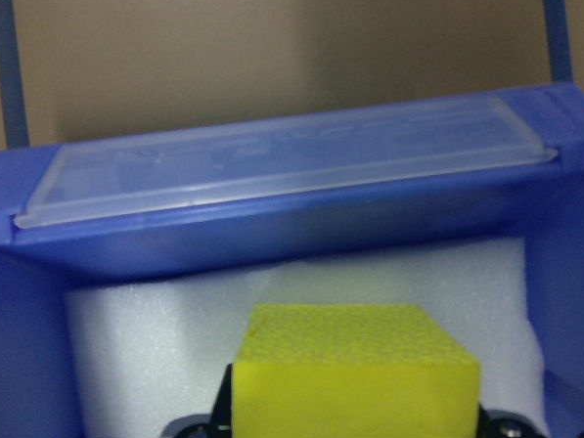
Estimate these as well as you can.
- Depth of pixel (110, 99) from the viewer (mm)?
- ~200 millimeters
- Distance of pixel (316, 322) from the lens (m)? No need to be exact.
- ~0.14 meters
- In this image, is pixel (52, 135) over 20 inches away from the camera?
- no
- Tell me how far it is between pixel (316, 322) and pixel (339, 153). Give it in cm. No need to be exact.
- ~5 centimeters
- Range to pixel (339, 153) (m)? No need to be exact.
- ~0.14 meters
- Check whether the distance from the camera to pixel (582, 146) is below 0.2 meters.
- yes
